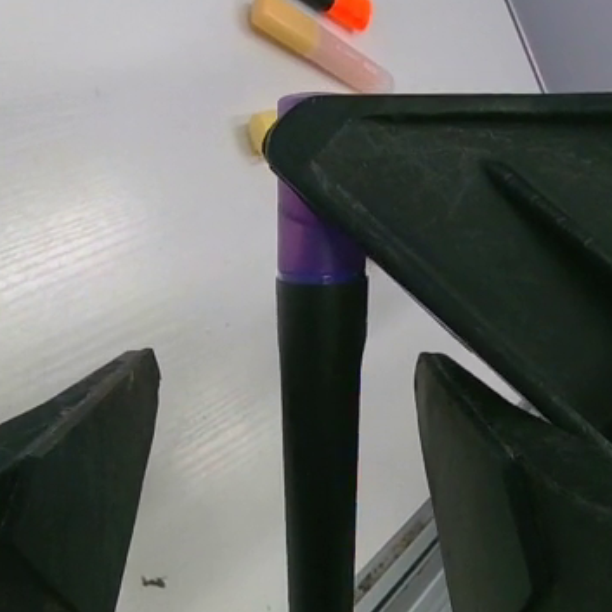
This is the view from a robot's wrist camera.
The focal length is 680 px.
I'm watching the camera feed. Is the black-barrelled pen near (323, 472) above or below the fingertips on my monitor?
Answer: below
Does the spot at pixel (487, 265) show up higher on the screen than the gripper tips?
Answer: yes
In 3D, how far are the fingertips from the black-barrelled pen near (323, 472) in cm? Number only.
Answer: 3
